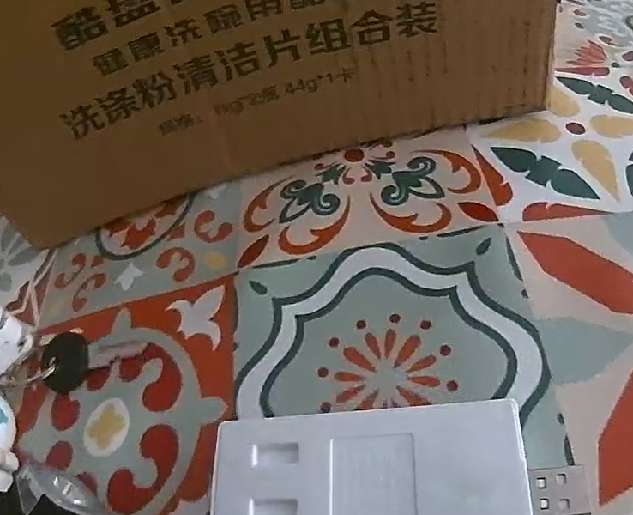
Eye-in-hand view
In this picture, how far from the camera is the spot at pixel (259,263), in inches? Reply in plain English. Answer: The camera depth at the spot at pixel (259,263) is 7.2 inches.
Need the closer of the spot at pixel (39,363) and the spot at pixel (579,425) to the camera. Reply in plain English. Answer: Of the spot at pixel (39,363) and the spot at pixel (579,425), the one in front from the camera's view is the spot at pixel (579,425).
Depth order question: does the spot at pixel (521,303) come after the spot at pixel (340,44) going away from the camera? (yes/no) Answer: no
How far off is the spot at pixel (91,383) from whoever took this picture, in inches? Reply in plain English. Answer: In camera coordinates, the spot at pixel (91,383) has a depth of 6.8 inches.
